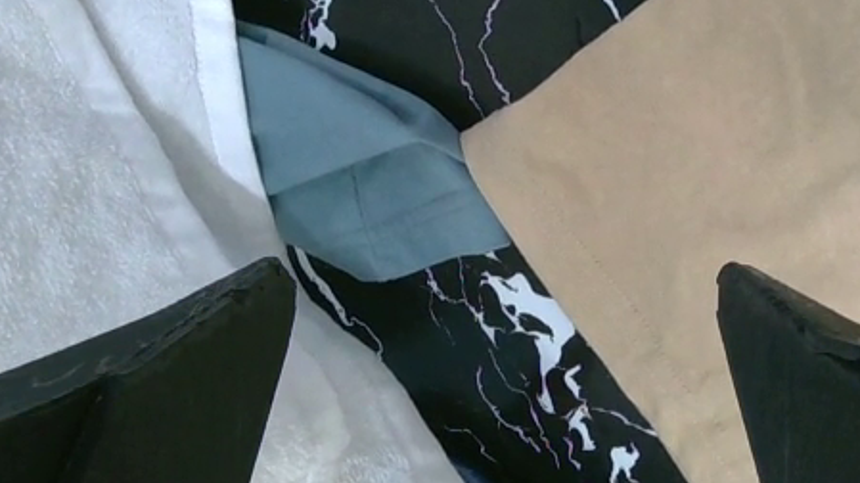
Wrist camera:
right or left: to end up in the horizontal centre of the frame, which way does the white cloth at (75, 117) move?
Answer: right
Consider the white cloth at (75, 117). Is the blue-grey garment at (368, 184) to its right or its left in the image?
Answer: right
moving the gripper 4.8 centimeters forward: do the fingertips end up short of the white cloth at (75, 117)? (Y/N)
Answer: Y
